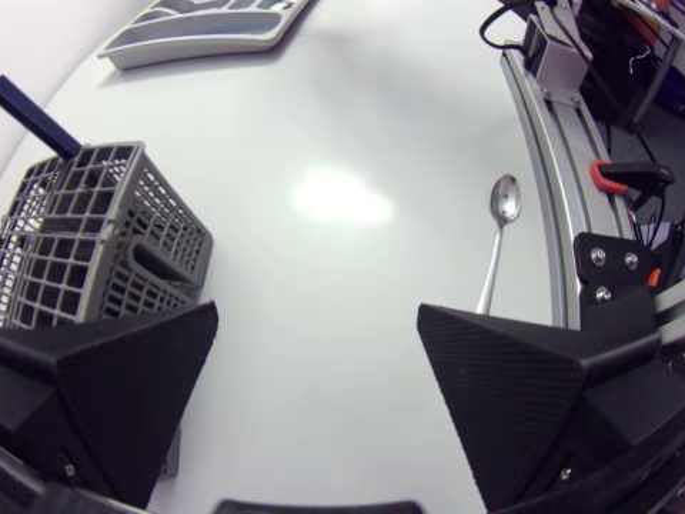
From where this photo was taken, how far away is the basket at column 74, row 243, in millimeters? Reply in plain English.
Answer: The camera is separated from the basket at column 74, row 243 by 132 mm.
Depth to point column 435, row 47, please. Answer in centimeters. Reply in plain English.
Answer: Point column 435, row 47 appears at a camera distance of 35 cm.
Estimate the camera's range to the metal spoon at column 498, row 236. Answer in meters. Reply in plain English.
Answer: The camera is separated from the metal spoon at column 498, row 236 by 0.25 m.
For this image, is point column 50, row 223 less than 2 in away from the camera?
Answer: nope
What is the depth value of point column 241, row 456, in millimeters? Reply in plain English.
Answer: The distance between the lens and point column 241, row 456 is 194 mm.
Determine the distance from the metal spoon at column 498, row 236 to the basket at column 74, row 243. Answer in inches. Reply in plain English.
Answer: The direct distance between the metal spoon at column 498, row 236 and the basket at column 74, row 243 works out to 12 in.
